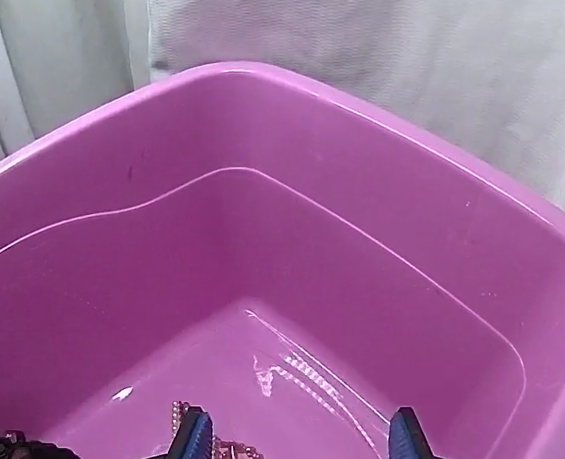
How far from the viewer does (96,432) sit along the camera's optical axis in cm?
29.3

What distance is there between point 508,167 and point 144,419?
0.27 metres

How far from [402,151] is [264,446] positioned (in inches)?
7.88

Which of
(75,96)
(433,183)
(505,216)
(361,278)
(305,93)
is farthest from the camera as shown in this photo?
(75,96)

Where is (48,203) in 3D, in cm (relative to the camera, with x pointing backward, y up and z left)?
(-22.9, 1.7, 12.0)

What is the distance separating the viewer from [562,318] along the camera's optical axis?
0.16 m

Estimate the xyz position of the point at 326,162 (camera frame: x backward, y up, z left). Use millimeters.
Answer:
(-248, 35, -23)

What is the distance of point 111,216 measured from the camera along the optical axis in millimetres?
260

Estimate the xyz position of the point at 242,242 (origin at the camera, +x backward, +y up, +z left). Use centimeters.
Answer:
(-32.6, -0.8, 2.7)

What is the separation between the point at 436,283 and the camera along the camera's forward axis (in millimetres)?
225

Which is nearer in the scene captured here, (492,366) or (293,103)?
(492,366)

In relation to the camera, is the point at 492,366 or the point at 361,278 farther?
the point at 361,278

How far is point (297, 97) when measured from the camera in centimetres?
24.3

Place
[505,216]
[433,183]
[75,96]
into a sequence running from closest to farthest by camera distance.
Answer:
[505,216] → [433,183] → [75,96]

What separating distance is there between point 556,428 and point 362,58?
20.3cm

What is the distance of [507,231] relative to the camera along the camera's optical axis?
7.22 inches

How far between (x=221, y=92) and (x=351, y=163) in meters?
0.09

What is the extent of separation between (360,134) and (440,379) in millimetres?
137

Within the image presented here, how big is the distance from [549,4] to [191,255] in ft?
0.83

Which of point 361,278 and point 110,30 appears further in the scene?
point 110,30

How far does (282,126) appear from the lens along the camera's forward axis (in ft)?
0.85

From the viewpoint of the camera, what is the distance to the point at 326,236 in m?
0.27

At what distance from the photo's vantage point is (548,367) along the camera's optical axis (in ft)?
0.52
